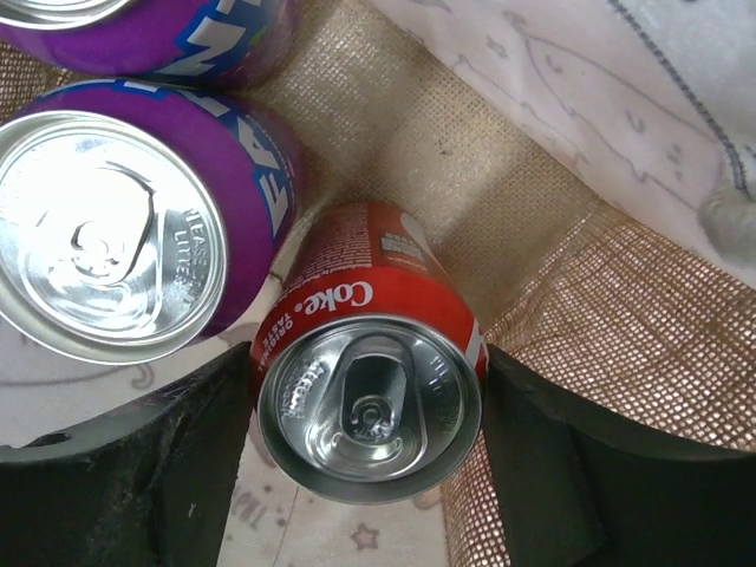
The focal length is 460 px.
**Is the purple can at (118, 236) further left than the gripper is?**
yep

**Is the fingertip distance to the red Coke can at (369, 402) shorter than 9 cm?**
yep

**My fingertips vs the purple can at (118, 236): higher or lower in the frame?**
lower

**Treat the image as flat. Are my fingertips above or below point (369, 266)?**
below

